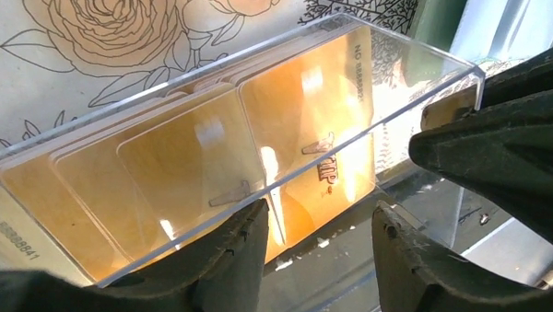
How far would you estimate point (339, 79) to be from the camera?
0.14 meters

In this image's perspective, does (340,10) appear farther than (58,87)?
Yes

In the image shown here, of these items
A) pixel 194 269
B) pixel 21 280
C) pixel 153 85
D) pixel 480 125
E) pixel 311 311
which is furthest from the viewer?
pixel 311 311

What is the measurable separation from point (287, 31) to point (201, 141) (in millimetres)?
49

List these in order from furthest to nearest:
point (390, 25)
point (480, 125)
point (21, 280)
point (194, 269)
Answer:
point (390, 25)
point (480, 125)
point (194, 269)
point (21, 280)

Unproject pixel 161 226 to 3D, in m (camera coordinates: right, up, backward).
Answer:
(-0.038, -0.024, -0.140)

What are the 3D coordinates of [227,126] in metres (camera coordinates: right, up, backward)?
(-0.016, 0.010, -0.133)

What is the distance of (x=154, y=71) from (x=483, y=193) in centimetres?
11.2

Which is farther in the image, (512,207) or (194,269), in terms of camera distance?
(512,207)

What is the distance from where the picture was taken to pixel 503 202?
118 millimetres

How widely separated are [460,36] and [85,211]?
150 millimetres

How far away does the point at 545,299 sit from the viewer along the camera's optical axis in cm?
3.6

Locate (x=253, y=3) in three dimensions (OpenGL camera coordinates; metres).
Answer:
(-0.007, 0.050, -0.131)

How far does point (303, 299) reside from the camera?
245 millimetres

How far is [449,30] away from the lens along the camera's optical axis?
0.527 ft

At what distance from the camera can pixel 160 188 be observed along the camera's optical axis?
0.439 feet

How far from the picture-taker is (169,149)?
129 millimetres

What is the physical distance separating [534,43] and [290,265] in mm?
186

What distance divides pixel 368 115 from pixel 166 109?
0.244ft

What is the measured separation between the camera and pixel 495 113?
0.345ft

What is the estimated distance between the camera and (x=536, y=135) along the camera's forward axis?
0.10 meters

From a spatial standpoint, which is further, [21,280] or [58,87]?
[58,87]
